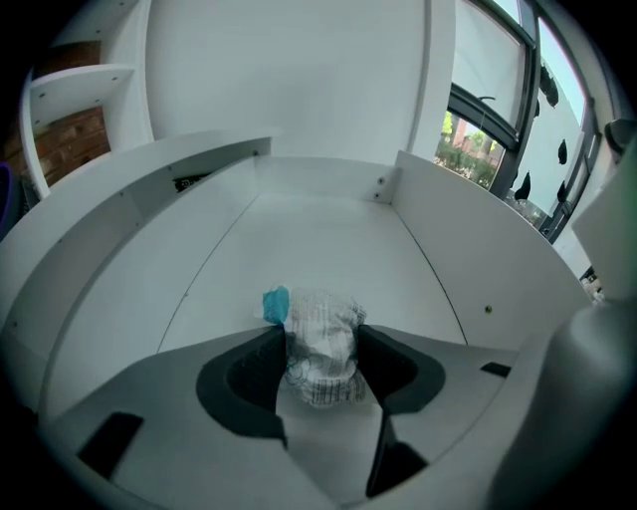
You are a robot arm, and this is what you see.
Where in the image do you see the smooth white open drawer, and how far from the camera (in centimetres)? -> x=327, y=224, 22.4 centimetres
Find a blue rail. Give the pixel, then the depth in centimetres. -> not visible
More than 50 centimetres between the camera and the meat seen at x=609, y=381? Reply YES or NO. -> meat not visible
